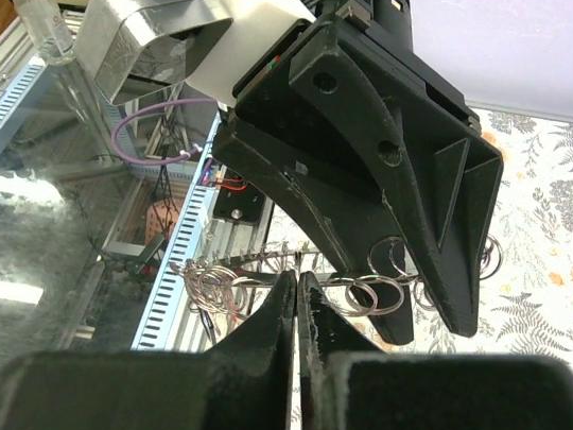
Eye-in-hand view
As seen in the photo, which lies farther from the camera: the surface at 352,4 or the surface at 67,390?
the surface at 352,4
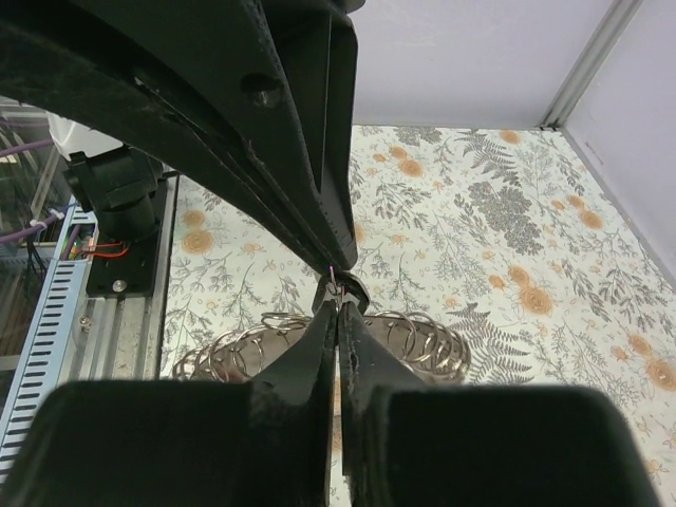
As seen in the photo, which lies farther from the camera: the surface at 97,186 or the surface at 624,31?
the surface at 624,31
